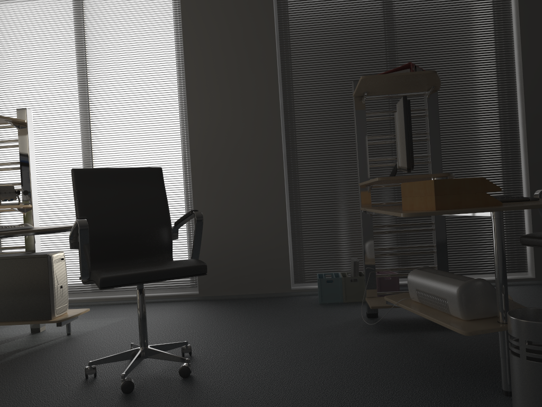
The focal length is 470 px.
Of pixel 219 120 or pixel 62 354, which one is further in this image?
pixel 219 120

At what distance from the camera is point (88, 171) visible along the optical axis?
251 centimetres

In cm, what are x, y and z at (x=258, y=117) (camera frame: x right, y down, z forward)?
(-11, -73, 400)

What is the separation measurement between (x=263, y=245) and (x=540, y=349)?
2.68 meters

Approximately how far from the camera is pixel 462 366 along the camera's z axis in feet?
7.01

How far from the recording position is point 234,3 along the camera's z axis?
401cm

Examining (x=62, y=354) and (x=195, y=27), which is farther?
(x=195, y=27)

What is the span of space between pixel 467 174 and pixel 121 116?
303cm

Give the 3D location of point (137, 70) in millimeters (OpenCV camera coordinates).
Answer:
(-1181, -1181, 4165)

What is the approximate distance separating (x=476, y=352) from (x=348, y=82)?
2.47 meters

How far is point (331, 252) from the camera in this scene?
404 centimetres

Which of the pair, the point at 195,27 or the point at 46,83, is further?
the point at 46,83

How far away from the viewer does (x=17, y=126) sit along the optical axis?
3241 mm

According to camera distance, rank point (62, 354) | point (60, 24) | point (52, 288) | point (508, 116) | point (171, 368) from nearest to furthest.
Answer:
point (171, 368) → point (62, 354) → point (52, 288) → point (508, 116) → point (60, 24)

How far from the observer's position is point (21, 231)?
8.42ft

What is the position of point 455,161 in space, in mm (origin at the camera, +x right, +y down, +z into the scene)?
(1556, -354, 3948)

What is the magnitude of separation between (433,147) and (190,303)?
90.1 inches

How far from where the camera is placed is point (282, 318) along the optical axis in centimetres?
324

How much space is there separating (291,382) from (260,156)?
2273mm

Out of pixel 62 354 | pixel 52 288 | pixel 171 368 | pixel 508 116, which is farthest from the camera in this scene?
pixel 508 116

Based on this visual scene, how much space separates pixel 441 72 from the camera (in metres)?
3.95

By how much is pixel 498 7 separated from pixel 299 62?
1715 mm

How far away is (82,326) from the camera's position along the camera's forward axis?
3358mm
